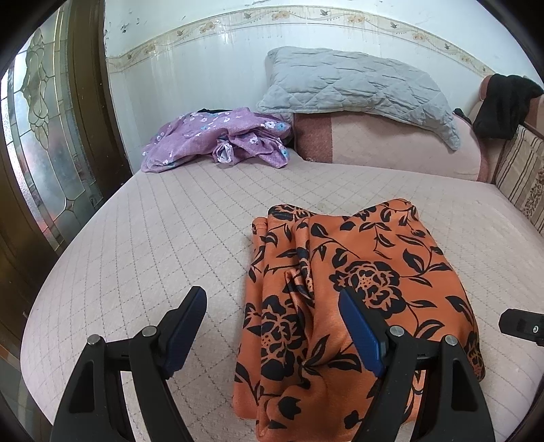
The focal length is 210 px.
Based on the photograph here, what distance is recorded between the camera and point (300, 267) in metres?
0.181

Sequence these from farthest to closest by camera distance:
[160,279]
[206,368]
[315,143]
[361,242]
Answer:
[315,143] → [160,279] → [361,242] → [206,368]

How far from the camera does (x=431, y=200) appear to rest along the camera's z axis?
36.7 cm

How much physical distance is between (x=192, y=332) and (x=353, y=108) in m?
0.570

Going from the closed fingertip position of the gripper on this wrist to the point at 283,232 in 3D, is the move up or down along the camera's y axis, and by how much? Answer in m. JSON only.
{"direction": "up", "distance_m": 0.036}

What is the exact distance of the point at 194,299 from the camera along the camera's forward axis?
97 mm

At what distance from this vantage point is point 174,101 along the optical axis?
741mm

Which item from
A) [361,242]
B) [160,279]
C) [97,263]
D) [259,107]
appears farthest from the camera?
[259,107]

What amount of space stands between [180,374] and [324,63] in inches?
28.94

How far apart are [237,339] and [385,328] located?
151 millimetres

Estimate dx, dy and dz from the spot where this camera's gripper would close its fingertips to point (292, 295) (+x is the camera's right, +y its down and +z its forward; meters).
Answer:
(0.019, 0.018, 0.042)

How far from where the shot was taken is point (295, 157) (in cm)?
55.7

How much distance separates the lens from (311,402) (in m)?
0.084

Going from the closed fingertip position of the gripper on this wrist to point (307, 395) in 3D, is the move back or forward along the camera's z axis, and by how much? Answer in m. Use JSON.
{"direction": "back", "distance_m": 0.042}

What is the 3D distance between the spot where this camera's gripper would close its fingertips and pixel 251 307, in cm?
6.2

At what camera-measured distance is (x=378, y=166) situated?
1.766ft

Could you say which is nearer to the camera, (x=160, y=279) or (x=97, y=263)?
(x=160, y=279)

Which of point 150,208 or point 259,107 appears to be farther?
point 259,107

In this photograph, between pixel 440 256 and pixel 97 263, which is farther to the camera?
pixel 97 263

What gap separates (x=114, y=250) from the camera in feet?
0.966

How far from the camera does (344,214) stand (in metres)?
0.341

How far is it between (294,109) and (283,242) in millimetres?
405

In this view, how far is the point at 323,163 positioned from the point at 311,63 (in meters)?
0.312

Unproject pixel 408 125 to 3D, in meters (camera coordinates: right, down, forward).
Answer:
(0.401, -0.316, 0.452)

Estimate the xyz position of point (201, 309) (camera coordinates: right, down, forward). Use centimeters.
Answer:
(-3.7, 4.1, 10.3)

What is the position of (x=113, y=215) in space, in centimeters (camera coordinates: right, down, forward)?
(-37.5, -4.5, 39.1)

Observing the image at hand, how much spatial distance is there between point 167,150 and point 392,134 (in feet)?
2.149
